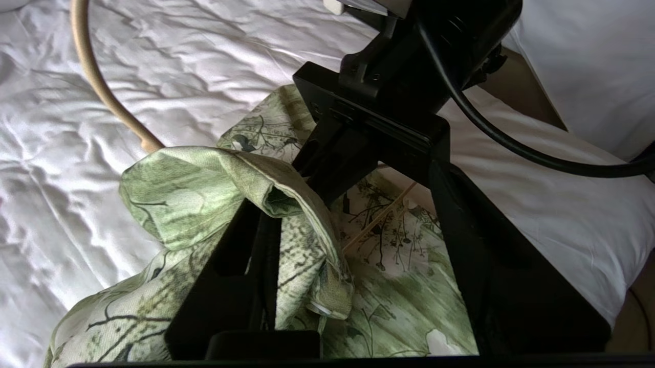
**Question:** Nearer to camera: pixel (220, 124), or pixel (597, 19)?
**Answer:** Looks like pixel (220, 124).

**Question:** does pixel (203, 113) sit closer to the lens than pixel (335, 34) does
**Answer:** yes

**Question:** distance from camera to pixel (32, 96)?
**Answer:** About 19 in from the camera.

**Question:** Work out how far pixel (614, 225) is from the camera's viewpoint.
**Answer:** 16 in or so.

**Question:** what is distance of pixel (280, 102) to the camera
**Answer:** I'd estimate 18 in.

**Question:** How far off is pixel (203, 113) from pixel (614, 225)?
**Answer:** Around 22 in.

